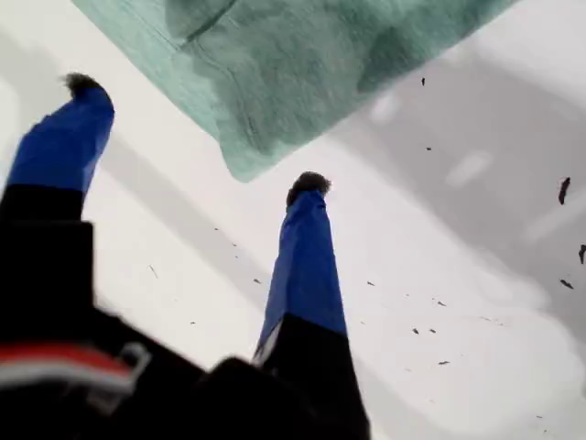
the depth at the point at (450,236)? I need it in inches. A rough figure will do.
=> Around 7 in.
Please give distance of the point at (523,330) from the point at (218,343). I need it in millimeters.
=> About 204 mm, straight-line.
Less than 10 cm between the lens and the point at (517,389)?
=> No
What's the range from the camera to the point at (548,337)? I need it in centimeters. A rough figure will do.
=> Roughly 20 cm from the viewpoint.
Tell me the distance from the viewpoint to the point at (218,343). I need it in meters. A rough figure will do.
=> Maybe 0.33 m.
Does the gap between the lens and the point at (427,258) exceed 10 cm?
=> Yes
